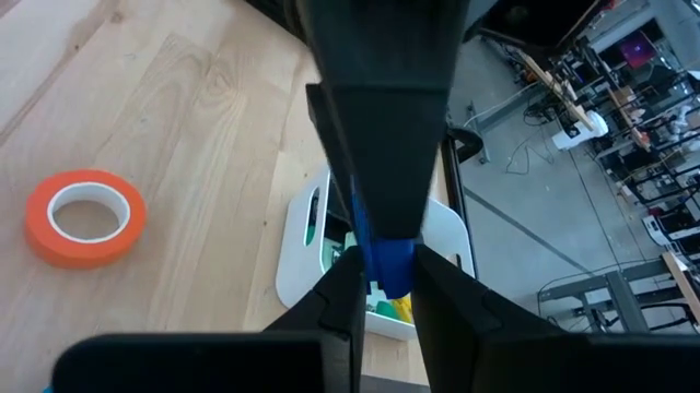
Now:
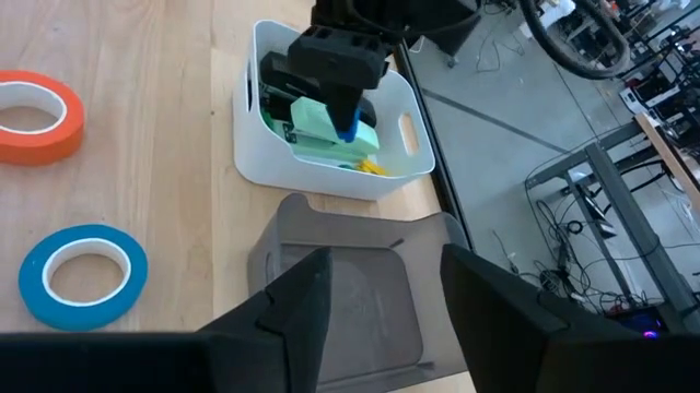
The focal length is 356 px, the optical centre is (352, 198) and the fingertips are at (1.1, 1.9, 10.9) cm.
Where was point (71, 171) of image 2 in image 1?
[112, 280]
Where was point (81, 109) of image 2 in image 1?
[142, 213]
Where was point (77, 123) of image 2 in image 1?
[135, 235]
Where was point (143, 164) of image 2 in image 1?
[185, 277]
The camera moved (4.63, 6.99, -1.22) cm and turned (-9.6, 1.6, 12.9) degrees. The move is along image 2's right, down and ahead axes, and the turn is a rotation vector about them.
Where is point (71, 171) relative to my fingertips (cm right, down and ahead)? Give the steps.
Match in image 1: (112, 280)
Lens distortion: small
With the camera's turn undone = (112, 280) rotated by (9.6, -1.6, -12.9) degrees = (124, 272)
Disparity in y = 272 - 171 = 101 px
Pixels from centre = 272 - 198 = 74 px
Depth = (focal length * move down - pixels from centre * move ahead) / disparity = (356 * 6.99 - 74 * (-1.22)) / 101 = (2488.44 - (-90.28)) / 101 = 2578.72 / 101 = 25.5 cm
Right of the camera: about -20.4 cm
Down from the camera: about -1.9 cm
From the fingertips = (right, down, depth) - fingertips = (-20.4, -1.9, 25.5) - (1.1, 1.9, 10.9) = (-21.5, -3.8, 14.6) cm
Between the fingers? no
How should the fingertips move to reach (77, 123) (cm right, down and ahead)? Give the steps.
Match in image 1: (135, 235)
Lens distortion: small
With the camera's turn undone = (135, 235) rotated by (9.6, -1.6, -12.9) degrees = (132, 225)
Disparity in y = 225 - 123 = 102 px
Pixels from centre = 225 - 198 = 27 px
Depth = (focal length * move down - pixels from centre * move ahead) / disparity = (356 * 6.99 - 27 * (-1.22)) / 102 = (2488.44 - (-32.94)) / 102 = 2521.38 / 102 = 24.7 cm
Right of the camera: about -19.4 cm
Down from the camera: about -5.3 cm
From the fingertips = (right, down, depth) - fingertips = (-19.4, -5.3, 24.7) - (1.1, 1.9, 10.9) = (-20.5, -7.2, 13.8) cm
Between the fingers? no
